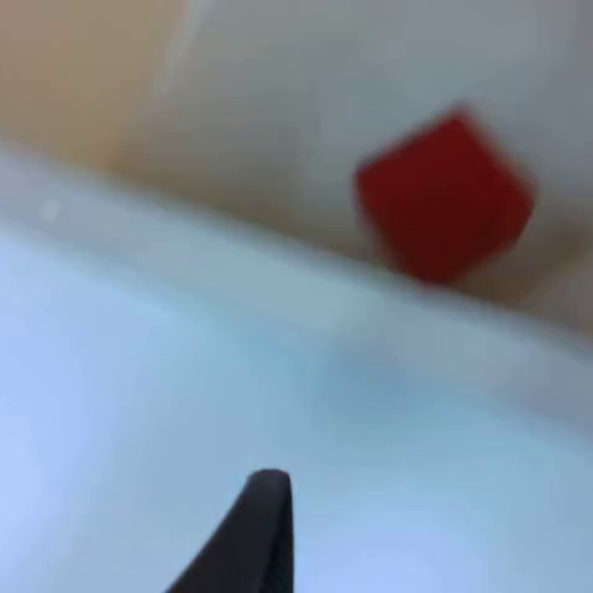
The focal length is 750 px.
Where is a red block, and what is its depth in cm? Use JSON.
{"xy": [444, 198], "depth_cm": 28.4}
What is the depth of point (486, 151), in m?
0.288
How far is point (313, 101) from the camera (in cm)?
34.3
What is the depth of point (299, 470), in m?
0.310
